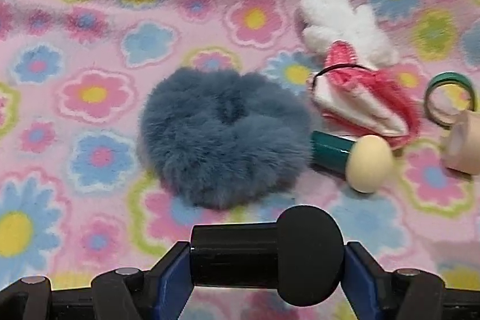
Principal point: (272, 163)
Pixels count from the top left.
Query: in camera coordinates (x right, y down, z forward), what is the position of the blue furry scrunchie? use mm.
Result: (-26, -5, 242)
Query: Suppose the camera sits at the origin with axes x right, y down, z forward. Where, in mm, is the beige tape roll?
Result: (145, -7, 291)
